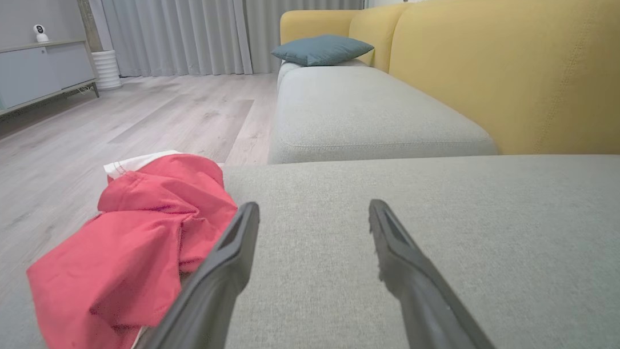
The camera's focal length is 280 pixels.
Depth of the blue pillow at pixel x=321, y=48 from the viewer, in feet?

Roughly 5.5 ft.

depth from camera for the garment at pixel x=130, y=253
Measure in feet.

Roughly 0.7 ft from the viewpoint.

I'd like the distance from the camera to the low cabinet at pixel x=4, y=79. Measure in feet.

The depth is 5.5 ft.

